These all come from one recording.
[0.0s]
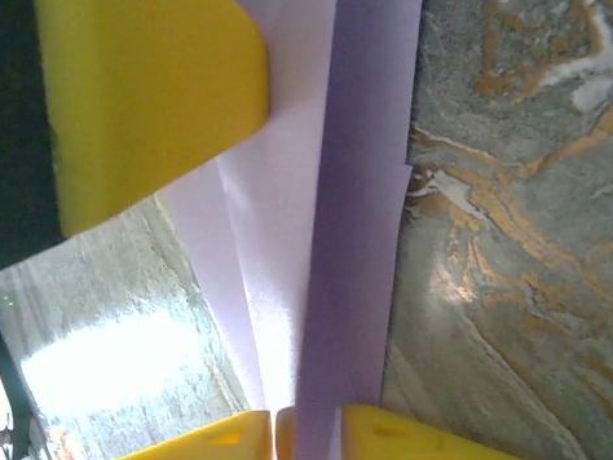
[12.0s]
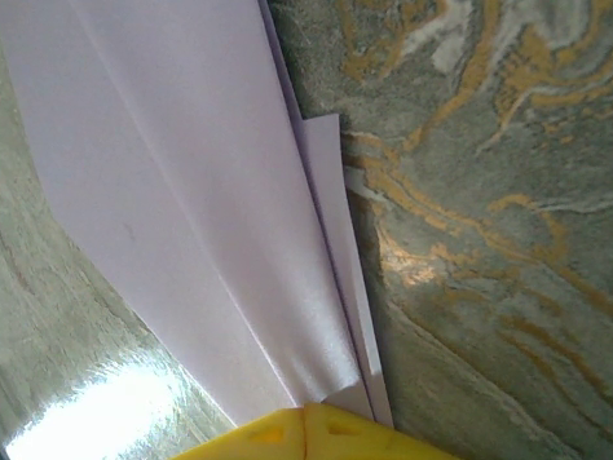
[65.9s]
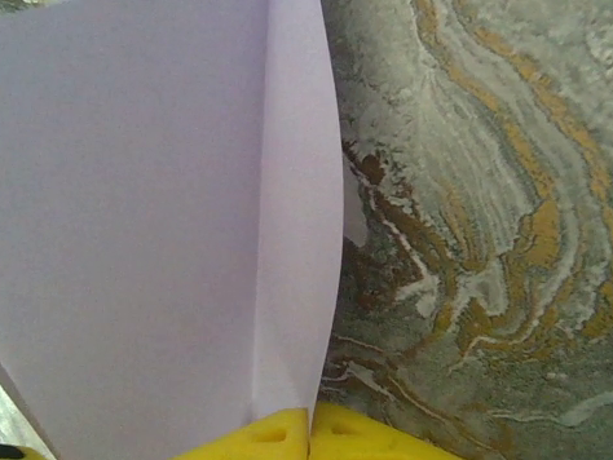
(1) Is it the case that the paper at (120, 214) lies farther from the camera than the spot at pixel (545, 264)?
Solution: Yes.
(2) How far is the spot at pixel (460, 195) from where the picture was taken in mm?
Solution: 82 millimetres.
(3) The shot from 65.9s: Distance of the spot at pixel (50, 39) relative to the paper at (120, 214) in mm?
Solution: 33 millimetres.
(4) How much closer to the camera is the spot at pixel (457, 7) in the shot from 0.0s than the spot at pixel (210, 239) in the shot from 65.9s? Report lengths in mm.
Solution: 31 millimetres.
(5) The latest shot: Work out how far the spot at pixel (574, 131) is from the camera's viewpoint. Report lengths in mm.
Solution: 69 millimetres.
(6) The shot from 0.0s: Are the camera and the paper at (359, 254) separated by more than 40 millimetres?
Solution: Yes.
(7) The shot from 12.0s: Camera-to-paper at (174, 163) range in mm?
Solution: 99 millimetres.
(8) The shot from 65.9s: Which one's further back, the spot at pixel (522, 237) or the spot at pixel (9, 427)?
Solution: The spot at pixel (9, 427).
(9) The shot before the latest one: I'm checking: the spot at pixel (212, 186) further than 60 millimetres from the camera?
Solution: Yes.
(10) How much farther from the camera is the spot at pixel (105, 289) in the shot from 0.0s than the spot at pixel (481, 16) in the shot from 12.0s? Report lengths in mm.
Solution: 128 millimetres.
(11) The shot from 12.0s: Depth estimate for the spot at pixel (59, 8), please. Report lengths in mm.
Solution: 114 millimetres.
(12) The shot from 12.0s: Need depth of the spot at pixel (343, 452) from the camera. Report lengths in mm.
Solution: 71 millimetres.
